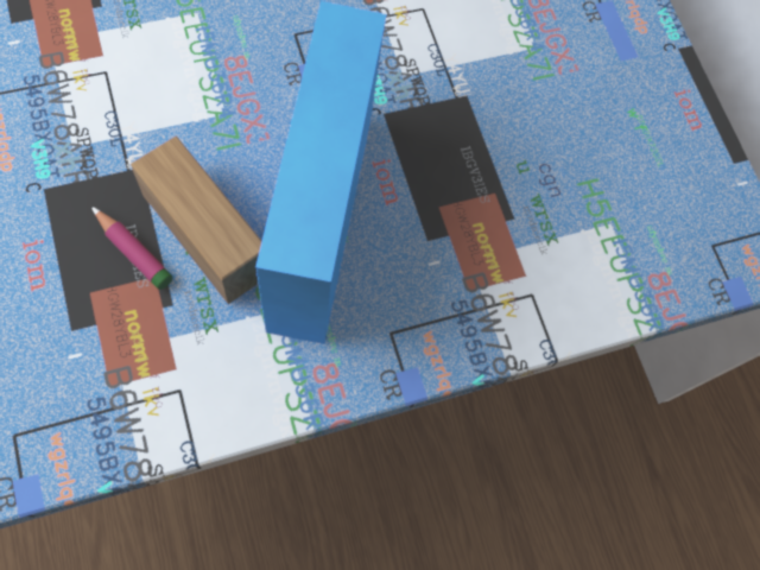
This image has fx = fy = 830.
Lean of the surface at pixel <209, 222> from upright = 90 deg
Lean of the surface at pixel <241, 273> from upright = 1 deg
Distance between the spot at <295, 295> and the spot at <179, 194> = 138 mm
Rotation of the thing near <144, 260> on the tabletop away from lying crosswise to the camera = 45 deg
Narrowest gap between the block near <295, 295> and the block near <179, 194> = 6 mm
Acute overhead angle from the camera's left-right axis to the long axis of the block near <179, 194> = 51 deg
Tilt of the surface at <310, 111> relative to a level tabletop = 0 deg
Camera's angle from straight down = 20 deg
